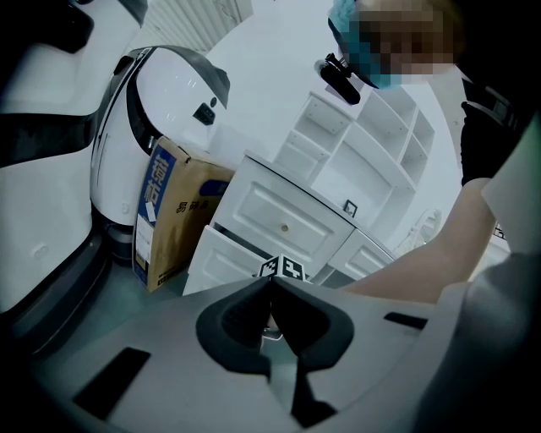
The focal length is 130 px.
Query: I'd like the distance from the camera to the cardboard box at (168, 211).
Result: 33.2 cm
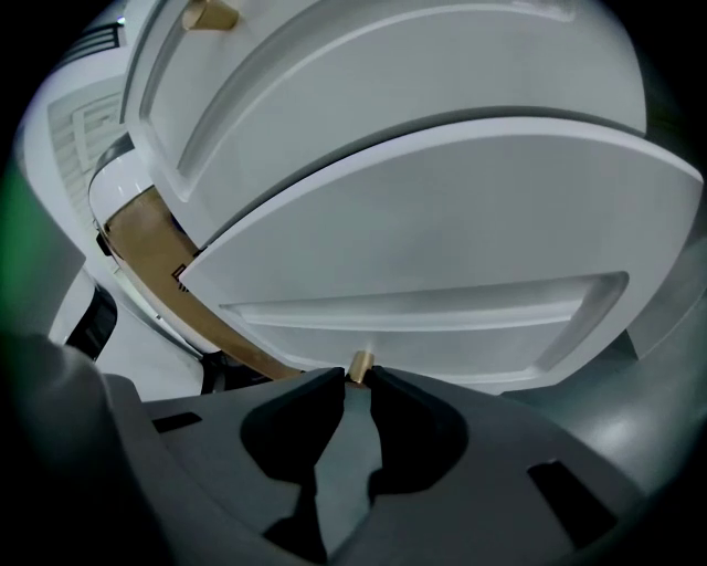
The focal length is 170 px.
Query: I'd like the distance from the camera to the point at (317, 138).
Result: 6.2 cm
